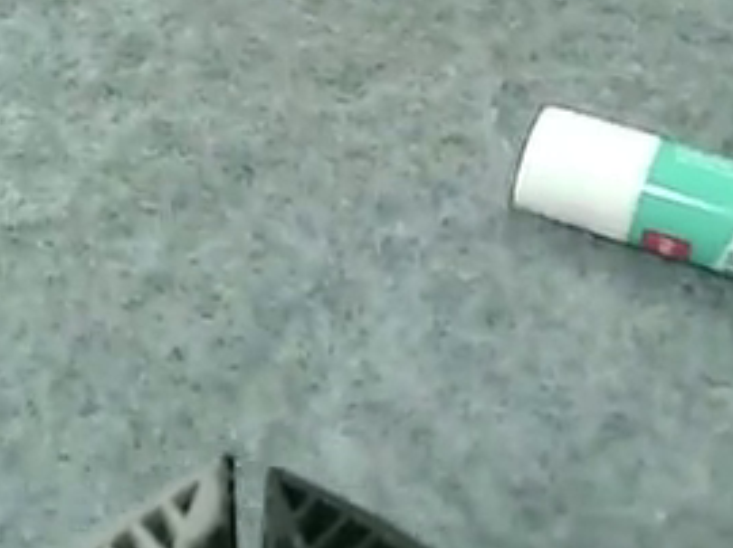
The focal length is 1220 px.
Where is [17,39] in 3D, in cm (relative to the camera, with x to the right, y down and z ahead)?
(-7.2, -4.9, 25.6)

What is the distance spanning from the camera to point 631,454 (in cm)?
20.3

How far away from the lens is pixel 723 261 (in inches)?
8.37

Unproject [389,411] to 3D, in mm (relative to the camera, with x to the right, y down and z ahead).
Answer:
(4, 24, 210)

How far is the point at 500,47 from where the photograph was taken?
24.4 cm

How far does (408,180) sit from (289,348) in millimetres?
40

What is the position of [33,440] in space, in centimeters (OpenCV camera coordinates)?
(-5.8, 2.9, 21.3)

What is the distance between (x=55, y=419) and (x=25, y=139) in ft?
0.199

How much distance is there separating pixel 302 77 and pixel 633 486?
0.337 ft

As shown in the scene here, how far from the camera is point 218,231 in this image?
0.229 m

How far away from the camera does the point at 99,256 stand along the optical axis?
22.9cm

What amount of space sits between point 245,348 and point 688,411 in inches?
3.04

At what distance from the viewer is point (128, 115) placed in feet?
0.798

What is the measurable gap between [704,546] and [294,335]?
78 millimetres

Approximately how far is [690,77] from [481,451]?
8.6cm

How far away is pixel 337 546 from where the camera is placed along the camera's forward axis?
118 millimetres

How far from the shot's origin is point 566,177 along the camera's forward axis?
21.5cm

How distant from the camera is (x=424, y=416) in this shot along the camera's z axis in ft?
0.684
